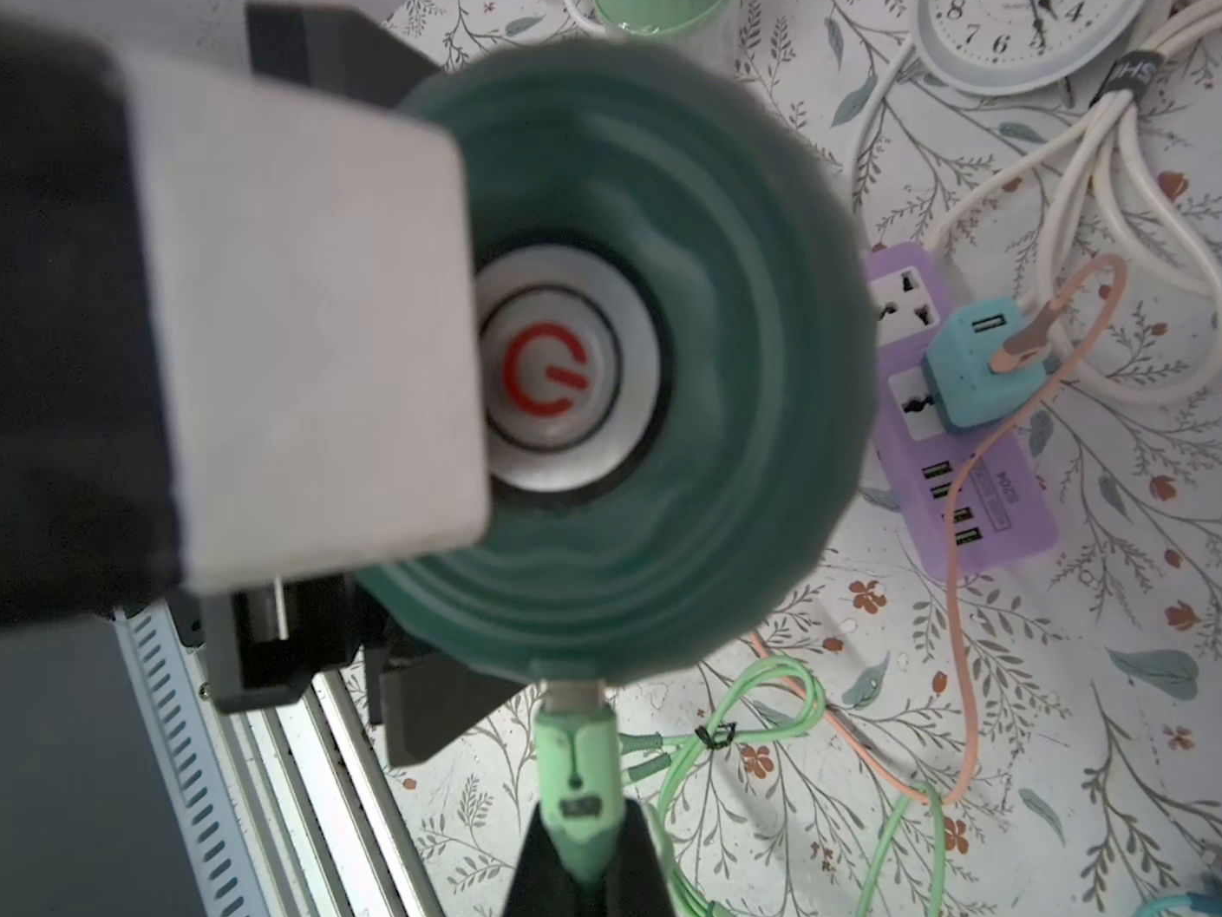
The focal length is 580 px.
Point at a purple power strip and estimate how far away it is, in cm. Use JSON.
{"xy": [1003, 527], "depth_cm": 26.2}
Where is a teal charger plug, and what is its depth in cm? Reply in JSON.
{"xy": [985, 372], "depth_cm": 23.6}
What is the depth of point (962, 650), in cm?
28.0
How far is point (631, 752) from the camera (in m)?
0.31
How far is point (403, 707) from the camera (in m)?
0.11
